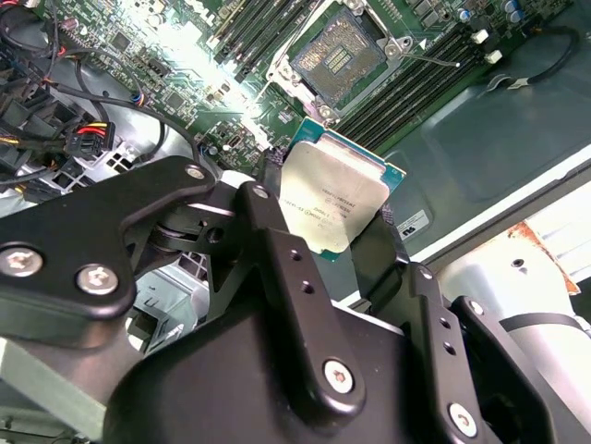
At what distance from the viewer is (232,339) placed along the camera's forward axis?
0.225 feet

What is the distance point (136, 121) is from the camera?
13.35 inches

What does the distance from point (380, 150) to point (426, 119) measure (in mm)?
46

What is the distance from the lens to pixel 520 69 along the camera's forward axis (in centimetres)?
26.6

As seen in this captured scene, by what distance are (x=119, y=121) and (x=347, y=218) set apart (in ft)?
0.916

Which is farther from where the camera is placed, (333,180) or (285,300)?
(333,180)

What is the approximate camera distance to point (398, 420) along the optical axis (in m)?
0.070

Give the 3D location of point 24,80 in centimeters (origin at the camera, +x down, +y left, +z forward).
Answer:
(-9.7, 18.9, 25.3)

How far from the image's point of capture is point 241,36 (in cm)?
28.0

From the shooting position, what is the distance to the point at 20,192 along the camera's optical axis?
26.2cm

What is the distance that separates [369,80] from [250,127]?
109 millimetres

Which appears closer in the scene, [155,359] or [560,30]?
[155,359]

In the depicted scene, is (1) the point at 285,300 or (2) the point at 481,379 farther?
(2) the point at 481,379

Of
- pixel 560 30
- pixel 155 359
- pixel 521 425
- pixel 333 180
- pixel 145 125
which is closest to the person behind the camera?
pixel 155 359

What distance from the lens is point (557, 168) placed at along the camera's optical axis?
0.179 m

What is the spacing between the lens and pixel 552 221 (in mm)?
403

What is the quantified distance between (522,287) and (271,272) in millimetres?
381

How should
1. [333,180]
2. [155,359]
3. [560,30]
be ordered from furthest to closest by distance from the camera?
[560,30]
[333,180]
[155,359]

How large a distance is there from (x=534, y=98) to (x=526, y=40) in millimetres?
76

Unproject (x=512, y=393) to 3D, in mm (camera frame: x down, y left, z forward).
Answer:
(44, -55, 91)

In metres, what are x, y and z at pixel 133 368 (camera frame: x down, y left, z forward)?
(0.025, 0.027, 0.061)

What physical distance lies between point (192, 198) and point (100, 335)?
0.157 feet

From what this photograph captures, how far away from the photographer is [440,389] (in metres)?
0.072
